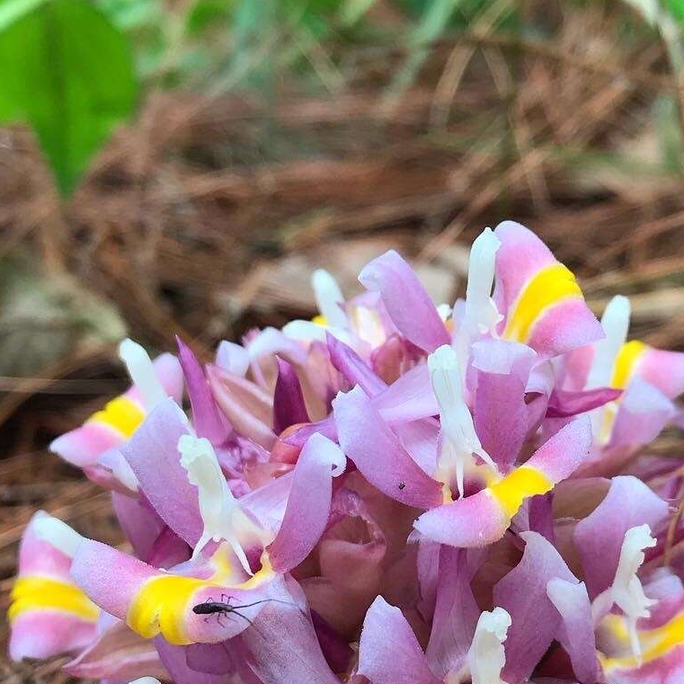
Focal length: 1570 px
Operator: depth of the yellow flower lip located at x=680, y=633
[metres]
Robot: about 0.180 metres
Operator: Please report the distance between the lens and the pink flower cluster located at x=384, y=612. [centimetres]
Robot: about 16.3 centimetres
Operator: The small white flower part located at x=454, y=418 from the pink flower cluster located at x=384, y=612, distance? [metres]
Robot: about 0.022 metres
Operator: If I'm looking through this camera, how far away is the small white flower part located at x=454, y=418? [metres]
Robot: about 0.169 metres
